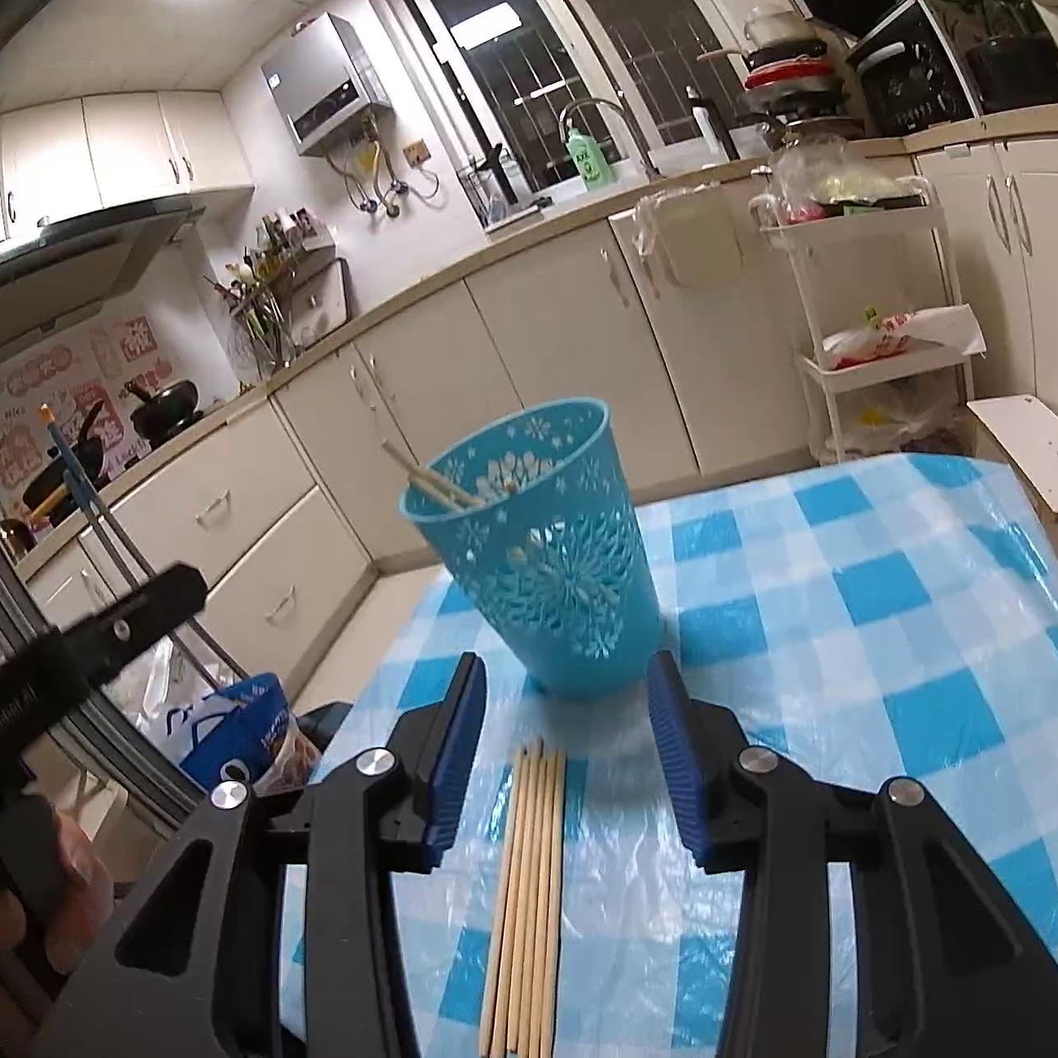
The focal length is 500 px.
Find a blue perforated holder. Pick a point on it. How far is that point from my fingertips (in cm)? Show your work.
Where the fingertips would meet: at (572, 683), depth: about 12.9 cm
Blue perforated holder: at (557, 562), depth: about 25.0 cm
Ahead = object depth - fingertip depth = 25.0 - 12.9 = 12.1 cm
Right of the fingertips: about -0.7 cm
Down from the fingertips: about -2.8 cm
Straight-line distance = sqrt(ahead^2 + right^2 + down^2) = sqrt(12.1^2 + (-0.7)^2 + (-2.8)^2) = 12.4 cm
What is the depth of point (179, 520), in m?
0.969
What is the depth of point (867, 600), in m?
0.278
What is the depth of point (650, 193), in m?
0.868
